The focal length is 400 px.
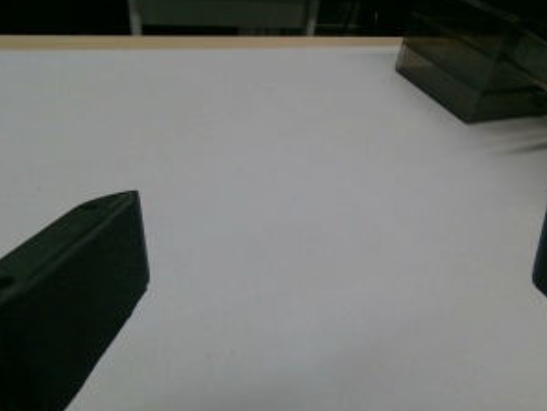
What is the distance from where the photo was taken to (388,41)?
579mm

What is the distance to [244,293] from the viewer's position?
8.41 inches

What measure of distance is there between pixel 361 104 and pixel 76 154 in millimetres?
260

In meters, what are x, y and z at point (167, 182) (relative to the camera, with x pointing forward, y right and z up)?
(0.276, -0.070, 0.015)

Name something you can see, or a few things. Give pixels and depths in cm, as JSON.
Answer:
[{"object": "box", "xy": [516, 58], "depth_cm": 34.0}]

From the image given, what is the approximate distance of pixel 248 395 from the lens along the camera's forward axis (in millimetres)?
174

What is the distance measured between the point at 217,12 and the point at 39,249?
1.880m

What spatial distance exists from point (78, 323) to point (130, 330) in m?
0.130

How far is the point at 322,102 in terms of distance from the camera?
39.3cm

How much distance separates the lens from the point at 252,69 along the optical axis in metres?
0.433

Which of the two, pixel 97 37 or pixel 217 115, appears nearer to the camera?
pixel 217 115

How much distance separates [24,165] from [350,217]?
8.39 inches

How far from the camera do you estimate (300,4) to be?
177.7 cm

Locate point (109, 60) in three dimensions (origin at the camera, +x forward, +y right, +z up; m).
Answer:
(0.406, -0.158, 0.141)

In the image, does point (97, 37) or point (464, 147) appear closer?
point (464, 147)

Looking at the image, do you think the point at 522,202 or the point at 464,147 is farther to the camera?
the point at 464,147

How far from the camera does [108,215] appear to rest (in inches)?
3.17

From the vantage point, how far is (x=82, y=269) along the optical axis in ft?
0.236
